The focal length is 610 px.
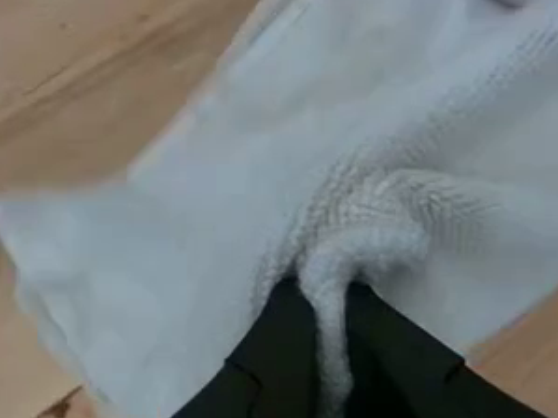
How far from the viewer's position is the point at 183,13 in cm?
30.8

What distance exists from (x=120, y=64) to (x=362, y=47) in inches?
4.74

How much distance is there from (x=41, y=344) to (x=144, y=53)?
0.486 ft

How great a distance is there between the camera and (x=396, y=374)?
70mm

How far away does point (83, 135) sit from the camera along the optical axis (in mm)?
287

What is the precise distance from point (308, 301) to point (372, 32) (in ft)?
0.762

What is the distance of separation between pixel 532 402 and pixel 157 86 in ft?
0.733

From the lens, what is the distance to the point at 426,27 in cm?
30.0

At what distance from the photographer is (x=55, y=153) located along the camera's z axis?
0.931ft

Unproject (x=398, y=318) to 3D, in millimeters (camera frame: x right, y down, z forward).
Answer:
(17, 16, 88)

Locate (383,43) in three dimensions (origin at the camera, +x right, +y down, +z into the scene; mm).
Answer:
(51, -81, 298)

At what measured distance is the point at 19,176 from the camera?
280mm

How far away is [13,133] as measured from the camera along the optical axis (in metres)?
0.286

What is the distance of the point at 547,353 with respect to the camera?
0.882 feet

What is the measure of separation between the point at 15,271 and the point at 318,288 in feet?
0.688

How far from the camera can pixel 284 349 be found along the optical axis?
0.077 metres

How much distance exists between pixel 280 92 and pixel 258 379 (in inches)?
9.25

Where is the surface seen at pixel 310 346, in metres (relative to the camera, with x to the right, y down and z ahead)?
(0.004, 0.018, 0.079)
